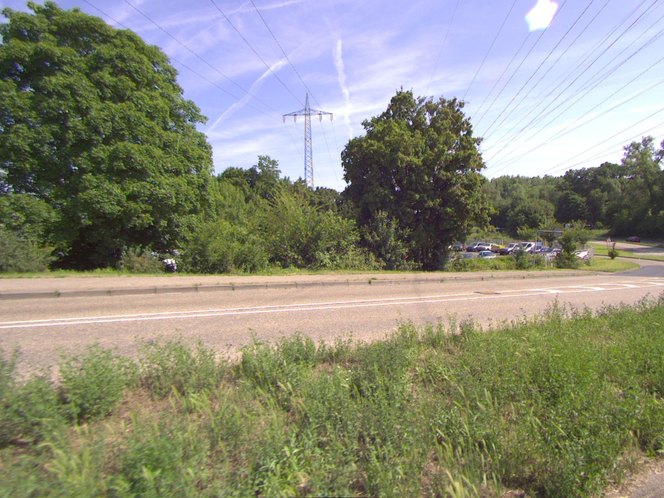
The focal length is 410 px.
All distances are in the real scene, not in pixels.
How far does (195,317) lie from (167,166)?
11682 millimetres

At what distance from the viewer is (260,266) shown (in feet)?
57.4

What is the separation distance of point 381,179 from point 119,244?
1333cm

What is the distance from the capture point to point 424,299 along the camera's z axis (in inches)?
354

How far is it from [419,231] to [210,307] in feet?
53.7

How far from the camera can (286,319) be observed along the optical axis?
19.9 ft

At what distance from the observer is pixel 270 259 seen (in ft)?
61.6

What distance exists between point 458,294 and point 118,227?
43.4 feet

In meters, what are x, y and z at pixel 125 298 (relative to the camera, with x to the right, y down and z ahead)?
(-4.14, 0.96, 8.26)

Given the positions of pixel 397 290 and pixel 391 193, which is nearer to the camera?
pixel 397 290

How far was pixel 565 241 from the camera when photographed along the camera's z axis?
35.4 metres

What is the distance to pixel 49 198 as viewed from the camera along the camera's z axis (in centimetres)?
1414

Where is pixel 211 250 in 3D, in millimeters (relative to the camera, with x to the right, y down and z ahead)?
(-4713, 67, 16088)

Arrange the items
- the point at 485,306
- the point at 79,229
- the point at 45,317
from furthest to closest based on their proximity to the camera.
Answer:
the point at 79,229, the point at 485,306, the point at 45,317

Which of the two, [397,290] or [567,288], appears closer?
[397,290]

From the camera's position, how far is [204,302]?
7.67 metres

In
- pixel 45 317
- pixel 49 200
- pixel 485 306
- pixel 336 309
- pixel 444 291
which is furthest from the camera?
pixel 49 200

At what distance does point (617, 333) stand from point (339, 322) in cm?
354

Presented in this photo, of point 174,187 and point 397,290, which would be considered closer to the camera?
point 397,290

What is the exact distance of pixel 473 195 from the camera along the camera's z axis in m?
21.2

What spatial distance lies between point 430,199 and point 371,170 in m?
3.55

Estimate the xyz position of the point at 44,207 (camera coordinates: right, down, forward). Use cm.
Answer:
(-953, -132, 1378)

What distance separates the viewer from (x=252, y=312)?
6.59 meters
